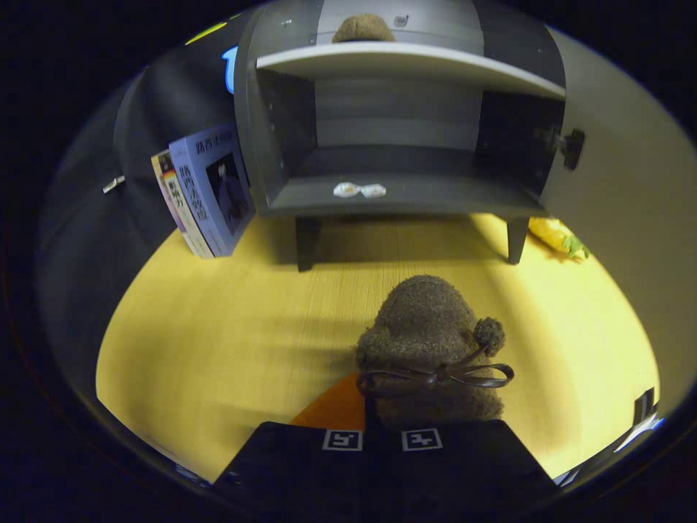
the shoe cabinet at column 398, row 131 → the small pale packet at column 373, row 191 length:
30.2 centimetres
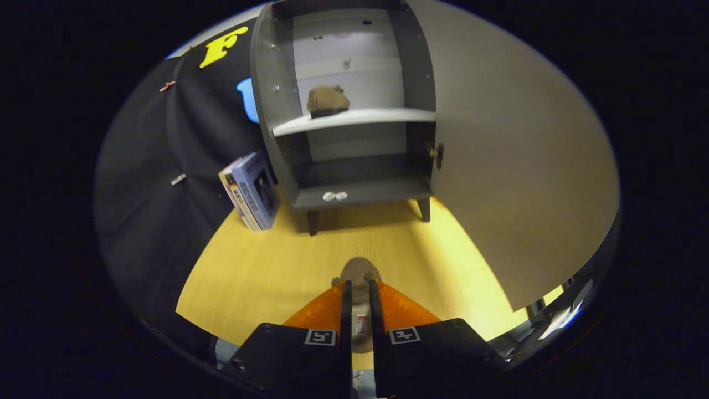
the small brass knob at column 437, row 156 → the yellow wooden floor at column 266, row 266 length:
48.8 centimetres
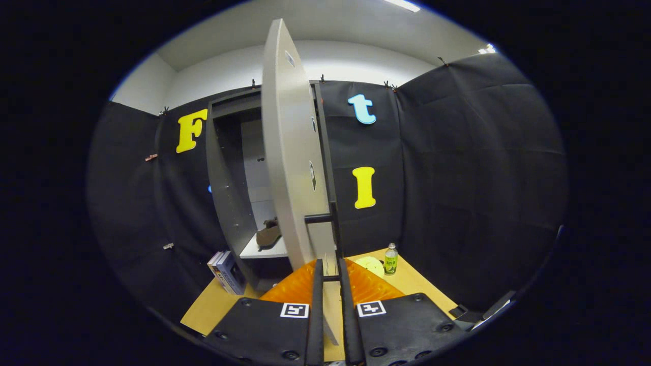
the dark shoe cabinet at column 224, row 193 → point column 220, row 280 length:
45.6 centimetres
